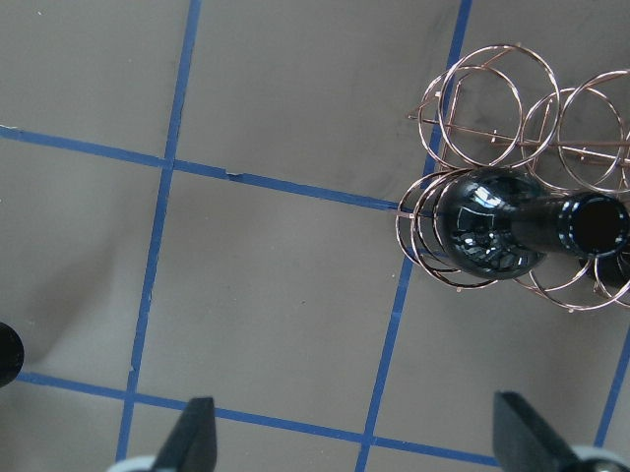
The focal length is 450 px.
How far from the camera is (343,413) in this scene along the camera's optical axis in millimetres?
464

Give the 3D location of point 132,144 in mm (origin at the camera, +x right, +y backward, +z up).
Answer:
(-178, -429, 84)

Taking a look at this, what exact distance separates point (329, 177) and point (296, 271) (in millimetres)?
97

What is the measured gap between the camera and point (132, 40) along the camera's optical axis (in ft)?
1.369

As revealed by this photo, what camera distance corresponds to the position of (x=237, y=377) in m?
0.458

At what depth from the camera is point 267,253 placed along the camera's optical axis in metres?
0.443

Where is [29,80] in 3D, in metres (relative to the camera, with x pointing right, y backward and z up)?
(-0.272, -0.421, 0.143)

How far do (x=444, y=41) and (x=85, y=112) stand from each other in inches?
13.43

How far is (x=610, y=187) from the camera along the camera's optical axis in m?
0.436

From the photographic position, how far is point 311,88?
16.69 inches

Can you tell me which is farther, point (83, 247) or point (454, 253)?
point (83, 247)

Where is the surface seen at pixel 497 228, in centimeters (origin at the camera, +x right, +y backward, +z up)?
(10.0, -25.6, 0.2)

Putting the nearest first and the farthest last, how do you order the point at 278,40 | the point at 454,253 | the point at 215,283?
the point at 454,253, the point at 278,40, the point at 215,283

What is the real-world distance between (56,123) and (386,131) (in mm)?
310

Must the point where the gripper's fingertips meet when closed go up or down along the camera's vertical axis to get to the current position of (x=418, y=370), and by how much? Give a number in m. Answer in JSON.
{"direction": "down", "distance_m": 0.079}

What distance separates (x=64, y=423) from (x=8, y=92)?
1.083 feet

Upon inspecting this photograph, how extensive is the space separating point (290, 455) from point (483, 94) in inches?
16.01

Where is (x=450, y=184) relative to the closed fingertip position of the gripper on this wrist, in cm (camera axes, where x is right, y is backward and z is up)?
(7.6, -14.4, 9.3)

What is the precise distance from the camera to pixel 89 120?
1.396ft

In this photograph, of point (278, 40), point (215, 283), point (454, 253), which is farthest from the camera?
point (215, 283)

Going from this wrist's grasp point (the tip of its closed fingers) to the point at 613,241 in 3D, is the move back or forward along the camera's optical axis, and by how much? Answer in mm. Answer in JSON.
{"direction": "forward", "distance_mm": 27}

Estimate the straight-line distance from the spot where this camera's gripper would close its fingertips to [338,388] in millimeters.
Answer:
317

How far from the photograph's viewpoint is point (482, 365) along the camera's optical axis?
0.459 metres

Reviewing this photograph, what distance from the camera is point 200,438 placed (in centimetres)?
12.7

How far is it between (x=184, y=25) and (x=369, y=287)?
0.301 meters

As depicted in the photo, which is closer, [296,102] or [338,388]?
[296,102]

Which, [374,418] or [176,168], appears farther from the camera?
[374,418]
